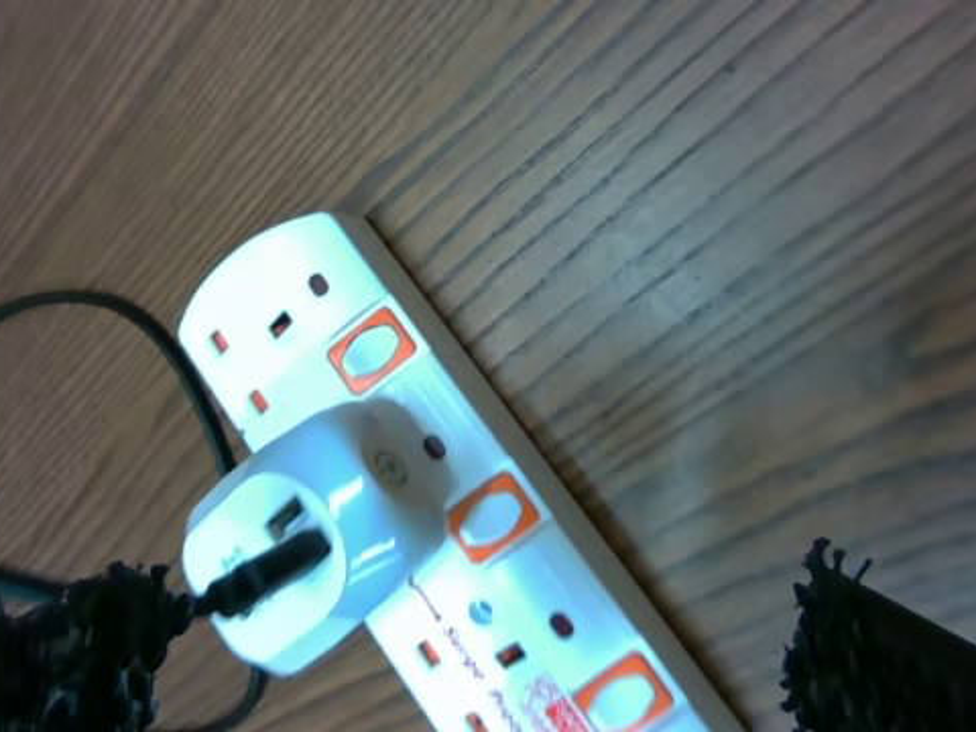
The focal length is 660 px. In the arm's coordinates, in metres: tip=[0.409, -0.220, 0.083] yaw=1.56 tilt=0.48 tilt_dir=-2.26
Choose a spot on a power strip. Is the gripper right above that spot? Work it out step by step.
Power strip: pixel (525, 639)
Where the gripper would land: (615, 451)
Offset right in the image ~ -0.017 m
Offset up in the image ~ -0.045 m
Image right, in the arm's axes = (cos(yaw), sin(yaw)) = (cos(1.56), sin(1.56)) = (0.011, 1.000)
Image up, in the arm's axes = (-sin(yaw), cos(yaw)) = (-1.000, 0.011)
Move = offset right * image right + offset up * image up = -0.017 * (0.011, 1.000) + (-0.045) * (-1.000, 0.011) = (0.045, -0.017) m
Target = tip + move = (0.409, -0.220) + (0.045, -0.017) = (0.454, -0.237) m
Length of the move = sqrt(0.045**2 + (-0.017)**2) = 0.048 m
Lined up (within 0.02 m)? 0.048 >= 0.02, so no
